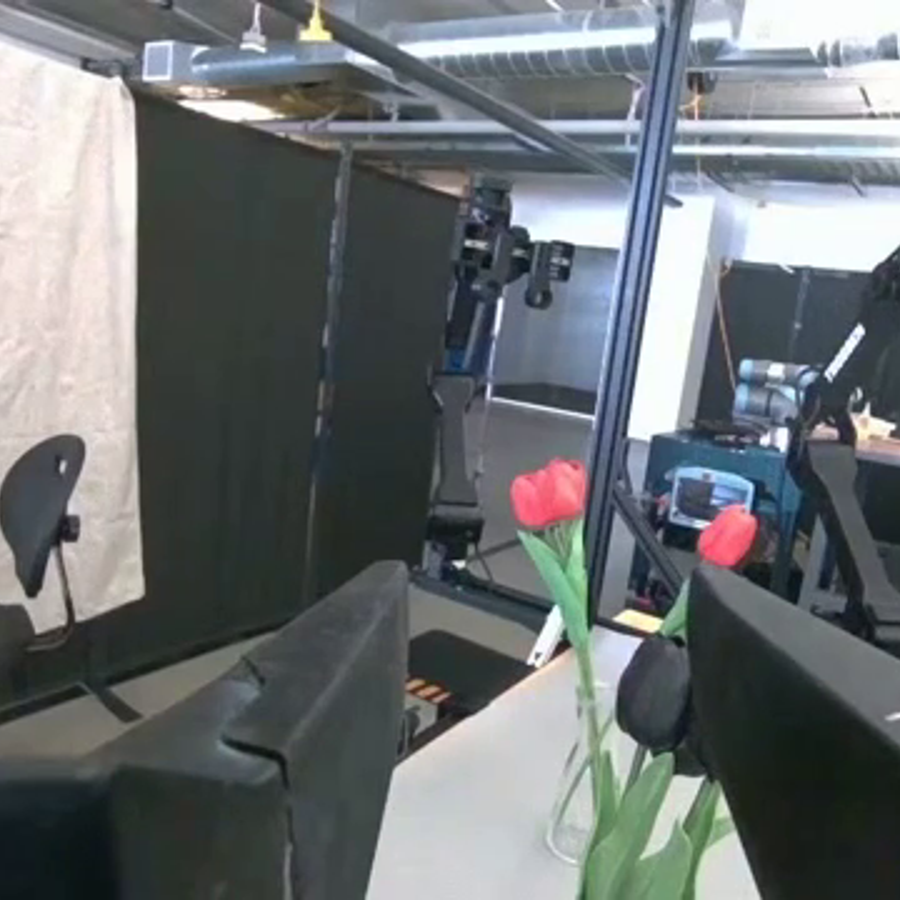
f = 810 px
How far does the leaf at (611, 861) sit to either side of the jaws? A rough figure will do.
Looks like 5 centimetres right.
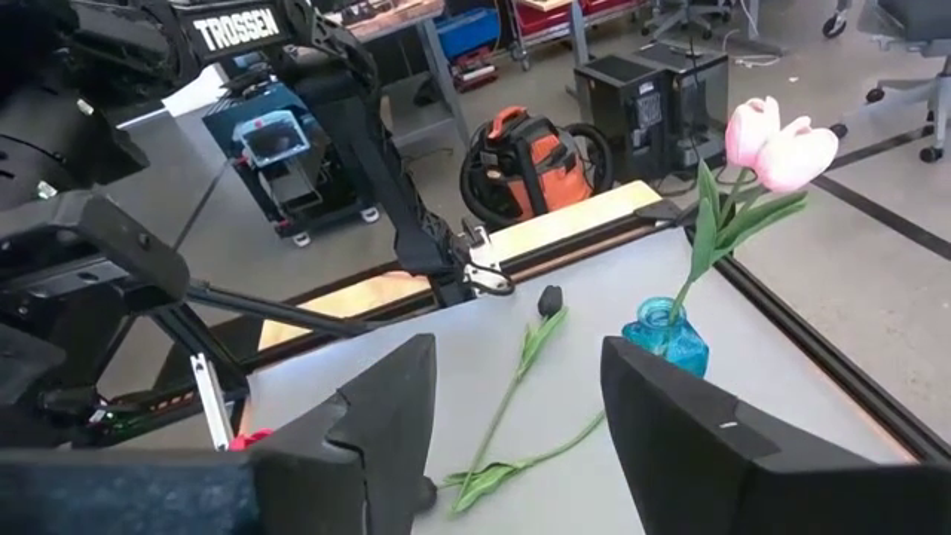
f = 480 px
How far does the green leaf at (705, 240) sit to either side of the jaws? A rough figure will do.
Looks like 17 centimetres right.
